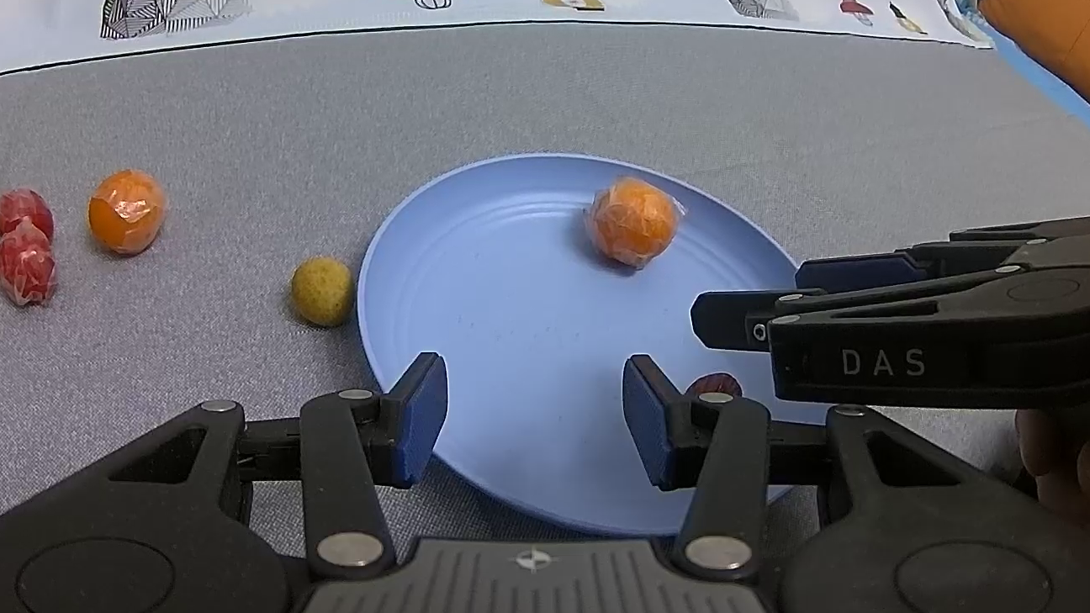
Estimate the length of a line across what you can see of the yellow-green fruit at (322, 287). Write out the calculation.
True span ≈ 2.7 cm
Edges: (322, 256), (322, 325)
Apparent span = 325 − 256 = 69 px
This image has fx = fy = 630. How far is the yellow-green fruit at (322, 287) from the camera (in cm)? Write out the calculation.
Distance = focal length × true span / apparent span = 630 × 2.7 / 69 = 24.7 cm
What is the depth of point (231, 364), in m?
0.21
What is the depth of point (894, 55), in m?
0.71
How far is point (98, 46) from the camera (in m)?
0.37
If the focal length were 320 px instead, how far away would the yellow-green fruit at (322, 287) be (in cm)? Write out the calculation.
Distance = focal length × true span / apparent span = 320 × 2.7 / 69 = 12.5 cm
